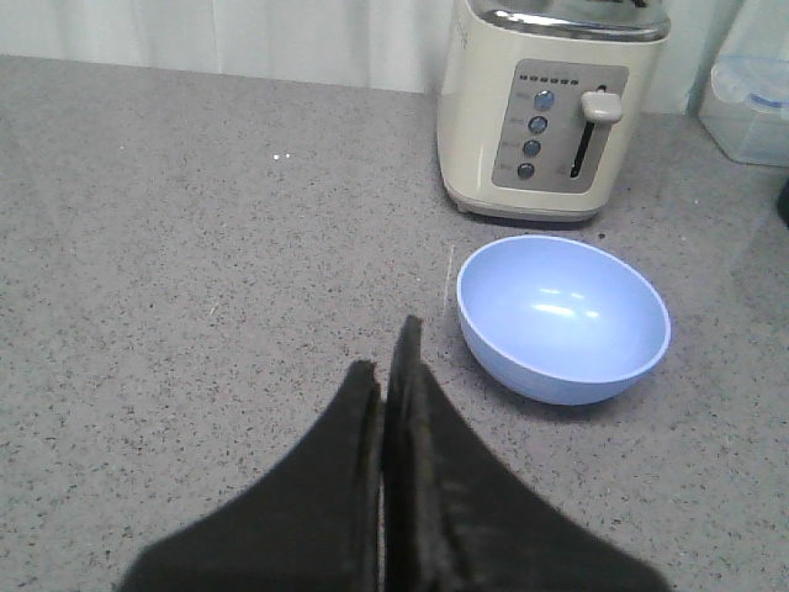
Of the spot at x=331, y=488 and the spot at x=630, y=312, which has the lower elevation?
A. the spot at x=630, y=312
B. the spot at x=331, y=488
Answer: A
